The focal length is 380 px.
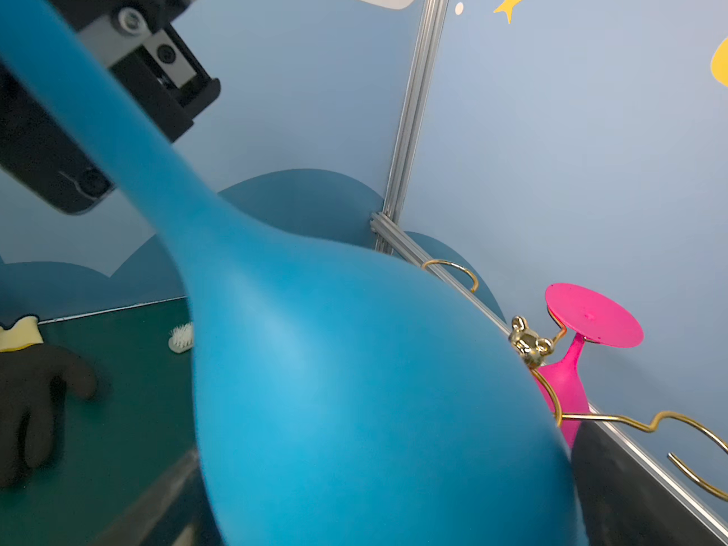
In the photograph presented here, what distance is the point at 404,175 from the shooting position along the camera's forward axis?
0.848m

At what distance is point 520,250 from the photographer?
62.6cm

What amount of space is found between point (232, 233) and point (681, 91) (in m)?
0.549

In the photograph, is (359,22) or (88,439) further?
(359,22)

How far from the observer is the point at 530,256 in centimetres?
61.2

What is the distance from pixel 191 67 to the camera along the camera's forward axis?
0.443ft

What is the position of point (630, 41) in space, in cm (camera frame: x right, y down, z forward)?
(34.0, -27.4, 42.7)

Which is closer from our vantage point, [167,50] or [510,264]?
[167,50]

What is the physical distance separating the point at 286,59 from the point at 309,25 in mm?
66

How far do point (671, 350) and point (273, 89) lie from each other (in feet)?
2.296

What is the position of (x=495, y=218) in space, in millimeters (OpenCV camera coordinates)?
(239, -94, 659)

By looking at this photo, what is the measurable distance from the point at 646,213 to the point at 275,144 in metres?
0.604

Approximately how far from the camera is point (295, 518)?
6.6 centimetres

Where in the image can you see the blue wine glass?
(365, 415)

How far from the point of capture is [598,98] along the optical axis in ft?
1.553

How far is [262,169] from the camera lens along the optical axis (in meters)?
0.716

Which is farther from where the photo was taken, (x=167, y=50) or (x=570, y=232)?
(x=570, y=232)

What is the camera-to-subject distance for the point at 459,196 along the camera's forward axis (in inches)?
28.45
